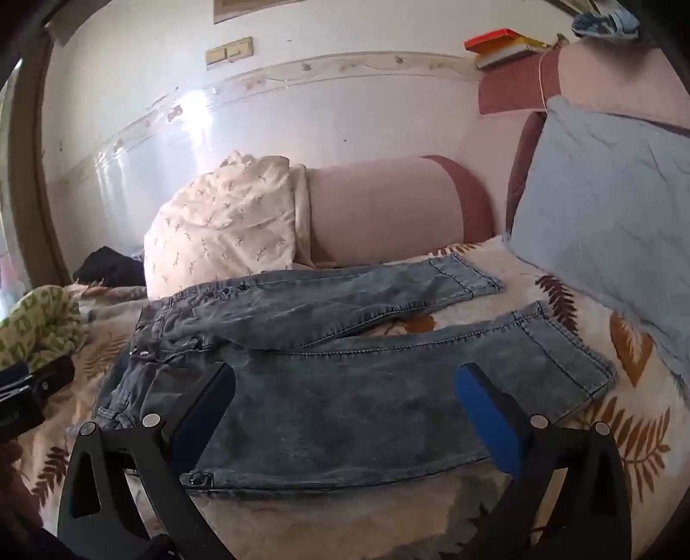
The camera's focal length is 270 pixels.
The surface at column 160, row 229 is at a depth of 480 millimeters.
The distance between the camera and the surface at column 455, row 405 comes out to 203 millimeters.
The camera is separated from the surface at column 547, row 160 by 326 millimeters.
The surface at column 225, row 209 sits 478 millimeters from the camera.
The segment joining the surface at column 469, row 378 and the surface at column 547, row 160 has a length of 469 millimeters.
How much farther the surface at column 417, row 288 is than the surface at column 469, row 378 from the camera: 263 millimeters.
